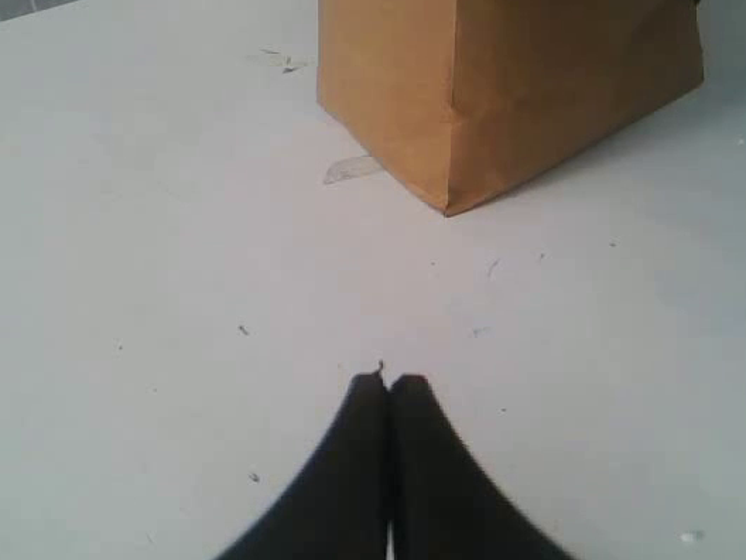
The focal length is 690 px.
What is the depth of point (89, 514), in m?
0.261
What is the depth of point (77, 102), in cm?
51.7
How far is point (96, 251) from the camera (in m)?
0.382
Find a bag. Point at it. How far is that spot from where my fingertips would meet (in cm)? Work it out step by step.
Where the fingertips would meet: pixel (390, 424), depth ≈ 12.0 cm
Bag: pixel (485, 54), depth ≈ 32.5 cm
Forward = object depth - fingertip depth = 32.5 - 12.0 = 20.5 cm
Right of the fingertips ≈ 4.7 cm
Down from the fingertips ≈ -11.8 cm
Total distance = sqrt(forward^2 + right^2 + down^2) = sqrt(20.5^2 + 4.7^2 + (-11.8)^2) = 24.1 cm
